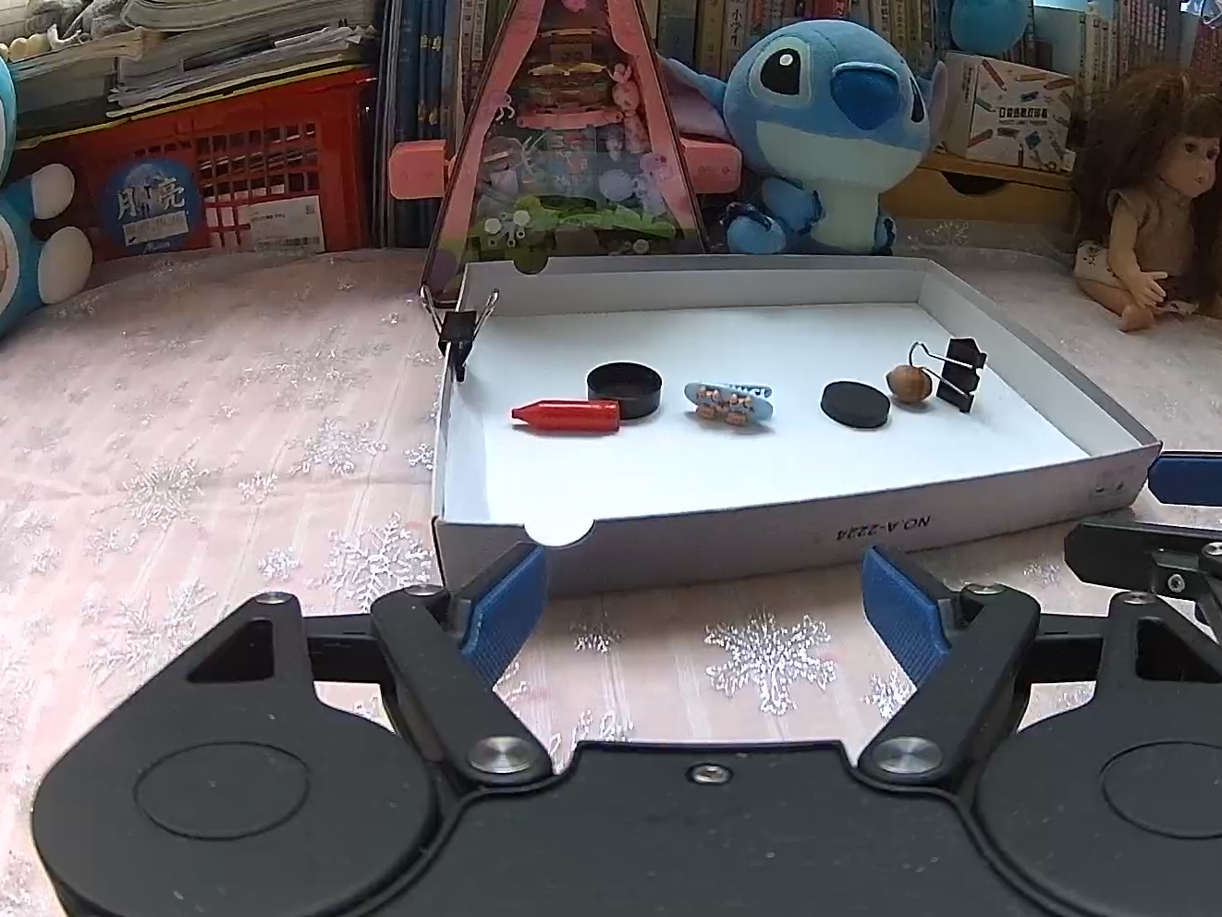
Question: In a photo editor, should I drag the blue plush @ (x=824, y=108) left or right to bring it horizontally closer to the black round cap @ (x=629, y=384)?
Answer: left

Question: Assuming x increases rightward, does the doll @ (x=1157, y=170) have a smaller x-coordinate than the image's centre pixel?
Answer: no

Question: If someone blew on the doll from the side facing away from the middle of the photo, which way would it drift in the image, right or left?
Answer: left

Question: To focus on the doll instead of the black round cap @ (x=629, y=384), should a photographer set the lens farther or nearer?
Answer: farther

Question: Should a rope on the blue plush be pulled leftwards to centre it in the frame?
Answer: yes

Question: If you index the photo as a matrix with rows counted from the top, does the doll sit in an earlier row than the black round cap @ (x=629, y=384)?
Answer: yes

